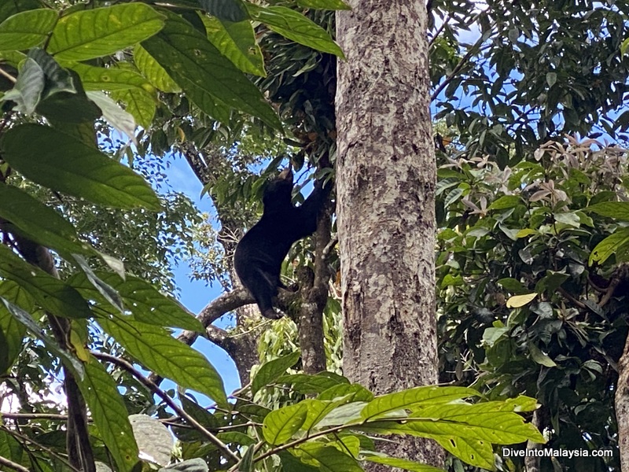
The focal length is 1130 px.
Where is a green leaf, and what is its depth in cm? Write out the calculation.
Location: (475, 422)
Endpoints: (409, 417), (539, 433)
Apparent size = sqrt((539 - 409)^2 + (433 - 417)^2) = 131 px
Physical size ≈ 20.6 cm
Distance from the camera = focal length * physical size / apparent size = 1130 * 20.6 / 131 = 177.7 cm
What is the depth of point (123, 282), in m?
1.668
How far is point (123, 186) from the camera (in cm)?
148.2
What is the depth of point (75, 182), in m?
1.460
